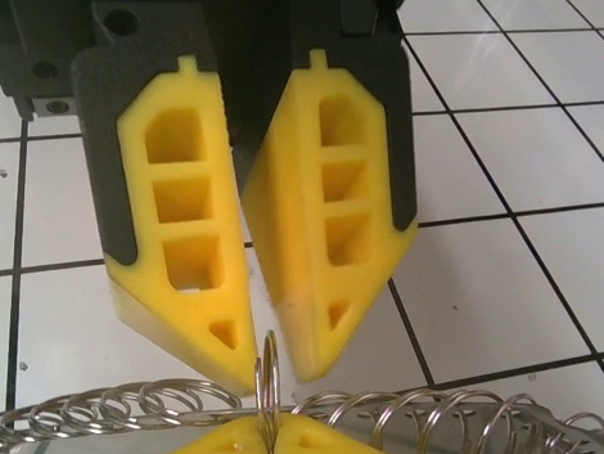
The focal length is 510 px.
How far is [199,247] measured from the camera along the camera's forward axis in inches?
3.81

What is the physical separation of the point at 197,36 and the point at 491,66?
402 mm

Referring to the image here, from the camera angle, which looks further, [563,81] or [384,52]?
[563,81]

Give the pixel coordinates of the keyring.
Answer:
(467, 428)

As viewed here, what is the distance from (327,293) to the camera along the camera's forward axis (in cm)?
10.3

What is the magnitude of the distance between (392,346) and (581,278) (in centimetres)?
13.6

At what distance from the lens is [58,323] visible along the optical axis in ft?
0.790

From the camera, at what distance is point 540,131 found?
40.3cm

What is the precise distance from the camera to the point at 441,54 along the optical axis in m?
0.445

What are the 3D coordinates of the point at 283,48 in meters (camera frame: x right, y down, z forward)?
(-0.004, -0.037, 0.107)

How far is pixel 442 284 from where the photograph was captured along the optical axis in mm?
298

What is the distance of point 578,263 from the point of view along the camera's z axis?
1.071 feet

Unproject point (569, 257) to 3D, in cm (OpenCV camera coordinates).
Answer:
(16.6, 2.0, 32.8)

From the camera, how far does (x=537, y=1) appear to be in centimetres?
52.9

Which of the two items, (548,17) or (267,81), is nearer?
(267,81)

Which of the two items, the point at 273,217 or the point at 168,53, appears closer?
the point at 168,53

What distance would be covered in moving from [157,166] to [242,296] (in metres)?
0.029

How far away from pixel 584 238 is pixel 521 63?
0.187m
